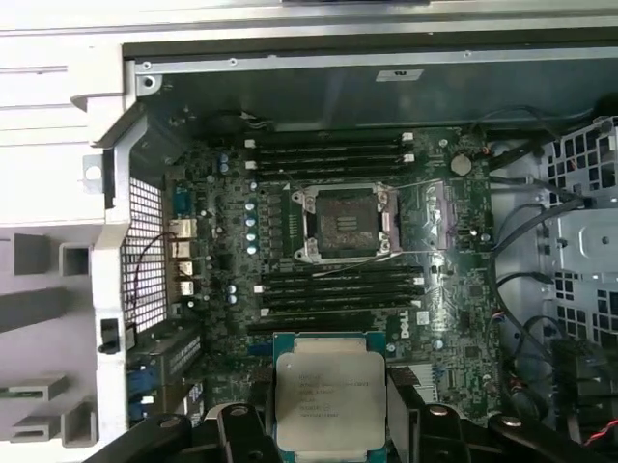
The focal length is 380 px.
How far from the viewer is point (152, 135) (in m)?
0.256

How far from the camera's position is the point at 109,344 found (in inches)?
8.41

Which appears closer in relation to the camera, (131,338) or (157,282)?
(131,338)

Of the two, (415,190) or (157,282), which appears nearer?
(157,282)

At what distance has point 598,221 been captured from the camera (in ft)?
0.955

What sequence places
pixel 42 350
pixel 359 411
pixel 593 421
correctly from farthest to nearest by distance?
pixel 42 350 → pixel 593 421 → pixel 359 411

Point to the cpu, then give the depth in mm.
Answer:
(330, 399), 144 mm

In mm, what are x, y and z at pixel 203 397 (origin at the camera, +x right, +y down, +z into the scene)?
(-99, 151, 355)

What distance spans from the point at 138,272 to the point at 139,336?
0.045m

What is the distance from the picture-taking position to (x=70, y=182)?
1.261 ft

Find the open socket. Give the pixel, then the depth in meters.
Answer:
(345, 225), 0.367 meters

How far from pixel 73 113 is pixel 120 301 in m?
0.274

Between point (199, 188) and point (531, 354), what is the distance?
355 millimetres

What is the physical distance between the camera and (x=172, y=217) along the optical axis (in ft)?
1.156

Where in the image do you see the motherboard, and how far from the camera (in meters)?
(454, 290), 0.370 meters

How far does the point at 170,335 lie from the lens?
30.8 centimetres

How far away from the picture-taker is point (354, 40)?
0.223 meters

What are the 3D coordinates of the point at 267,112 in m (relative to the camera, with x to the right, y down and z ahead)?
(-0.034, -0.104, 0.320)

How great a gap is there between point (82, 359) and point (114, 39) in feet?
1.072

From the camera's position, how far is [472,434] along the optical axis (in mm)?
104
